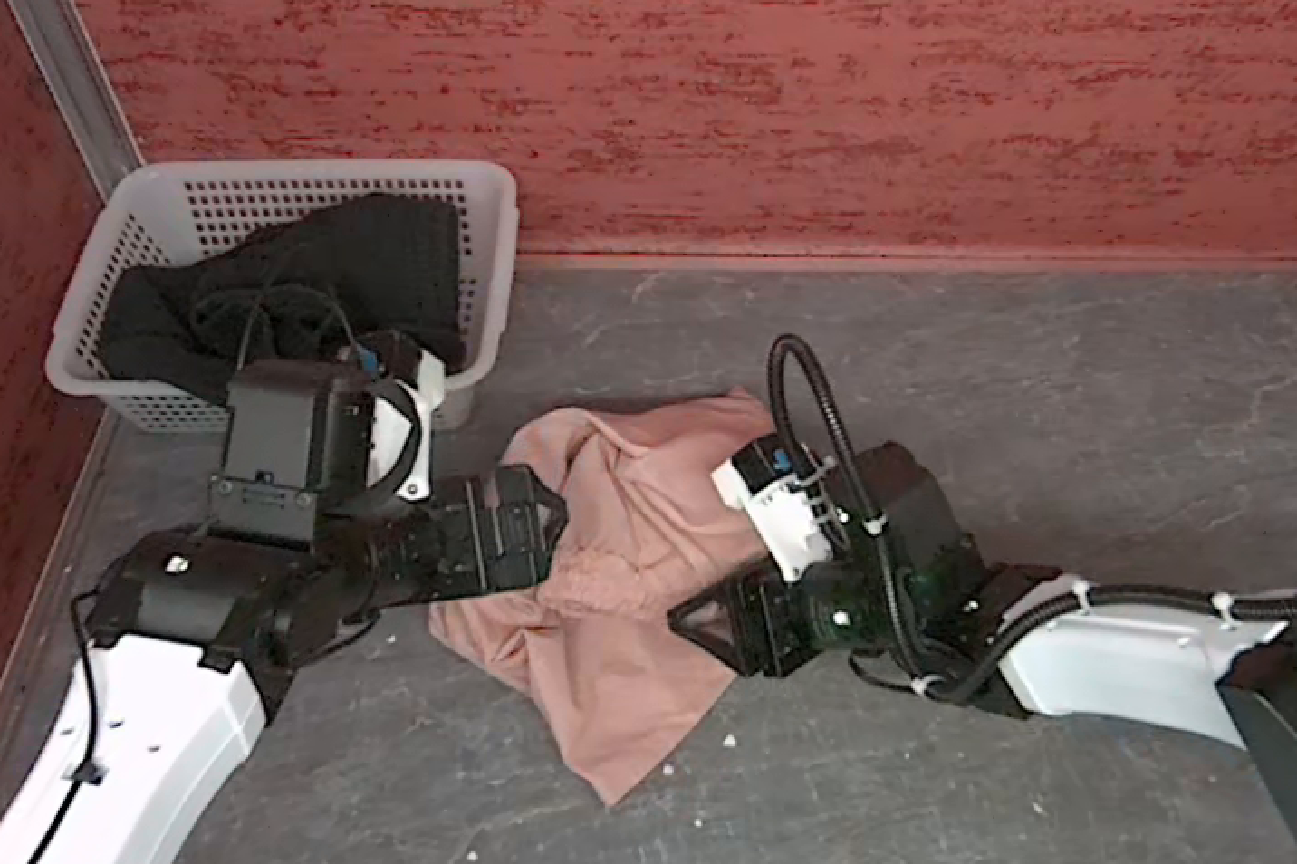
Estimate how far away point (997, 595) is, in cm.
73.3
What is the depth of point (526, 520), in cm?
70.3
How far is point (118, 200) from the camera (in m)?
1.15
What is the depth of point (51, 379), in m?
1.01
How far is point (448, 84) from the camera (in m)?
1.11
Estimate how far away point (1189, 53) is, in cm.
108.7
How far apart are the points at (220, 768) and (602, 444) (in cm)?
43.3
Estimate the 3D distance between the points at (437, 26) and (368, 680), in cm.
52.1
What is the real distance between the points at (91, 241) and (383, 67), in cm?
28.8
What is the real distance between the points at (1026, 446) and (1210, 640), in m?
0.55
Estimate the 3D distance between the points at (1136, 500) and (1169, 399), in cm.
12.4
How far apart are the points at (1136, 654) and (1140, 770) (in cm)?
36.4
